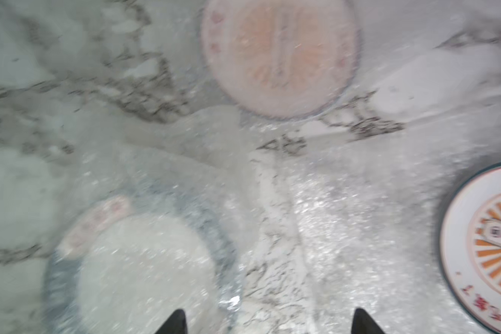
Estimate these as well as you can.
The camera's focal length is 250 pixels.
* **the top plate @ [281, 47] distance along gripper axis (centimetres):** 25
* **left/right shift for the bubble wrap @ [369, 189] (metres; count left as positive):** -0.12
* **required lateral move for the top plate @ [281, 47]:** right
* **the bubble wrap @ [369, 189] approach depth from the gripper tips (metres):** 0.18
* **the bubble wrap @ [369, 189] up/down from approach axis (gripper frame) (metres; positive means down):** 0.05
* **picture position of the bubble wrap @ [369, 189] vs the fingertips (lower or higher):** higher
